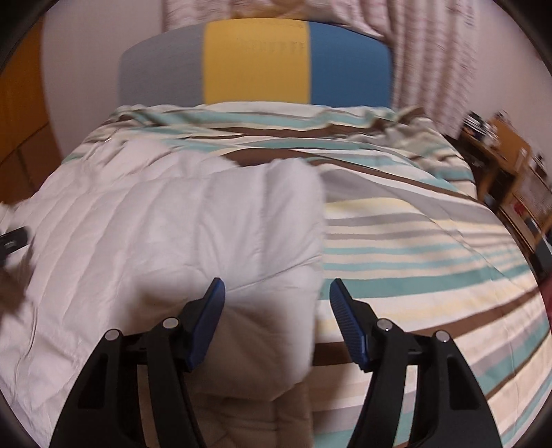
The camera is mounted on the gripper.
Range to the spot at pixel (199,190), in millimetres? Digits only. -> 162
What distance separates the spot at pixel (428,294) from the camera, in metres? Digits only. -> 0.151
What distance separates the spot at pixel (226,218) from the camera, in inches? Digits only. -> 5.7
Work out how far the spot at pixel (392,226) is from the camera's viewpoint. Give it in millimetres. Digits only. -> 189
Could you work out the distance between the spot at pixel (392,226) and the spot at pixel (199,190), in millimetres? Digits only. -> 181
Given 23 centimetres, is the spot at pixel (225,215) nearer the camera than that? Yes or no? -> Yes.
